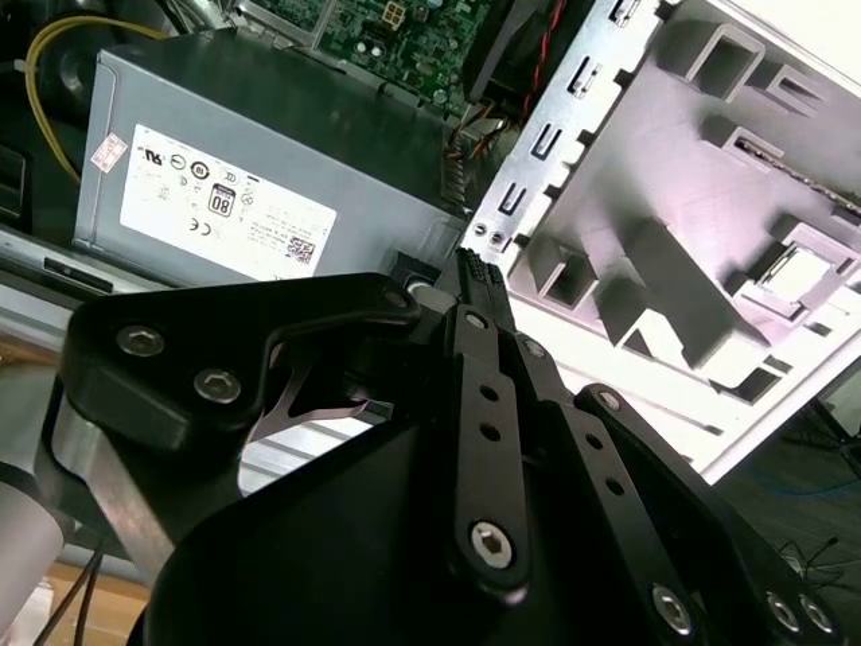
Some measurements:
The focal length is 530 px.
the label at pixel (195, 202) size along longest axis:
0.077 m
